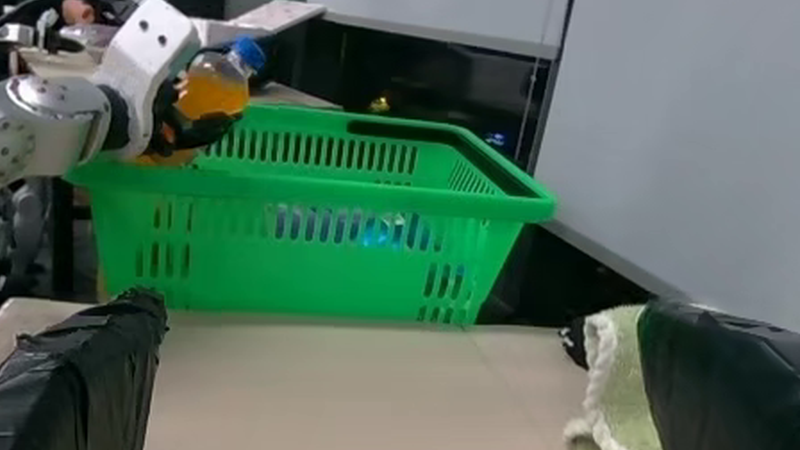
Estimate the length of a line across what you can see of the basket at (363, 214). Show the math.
Actual span: about 35.3 cm
Opposite edges: (92, 200), (523, 223)
Apparent span = sqrt((523 - 92)^2 + (223 - 200)^2) = 432 px
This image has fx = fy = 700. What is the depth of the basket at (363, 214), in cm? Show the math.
Distance = focal length * actual span / apparent span = 700 * 35.3 / 432 = 57.2 cm
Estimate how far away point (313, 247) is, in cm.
57.8
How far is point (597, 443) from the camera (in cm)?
40.9
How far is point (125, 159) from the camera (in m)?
0.523
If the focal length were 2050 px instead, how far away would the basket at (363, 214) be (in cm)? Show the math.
Distance = focal length * actual span / apparent span = 2050 * 35.3 / 432 = 167.5 cm
